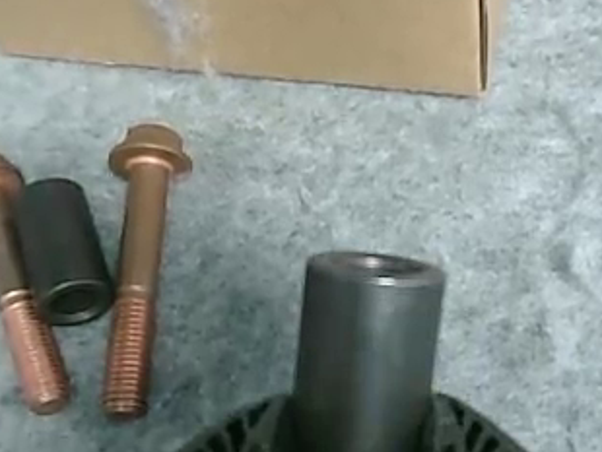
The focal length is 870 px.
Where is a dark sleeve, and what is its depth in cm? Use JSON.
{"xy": [364, 373], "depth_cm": 11.7}
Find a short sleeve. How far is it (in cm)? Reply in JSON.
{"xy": [65, 249], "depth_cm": 20.9}
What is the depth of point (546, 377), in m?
0.20
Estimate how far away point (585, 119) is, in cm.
23.1
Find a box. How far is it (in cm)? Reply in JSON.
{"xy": [245, 4], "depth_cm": 21.7}
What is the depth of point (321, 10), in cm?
21.4
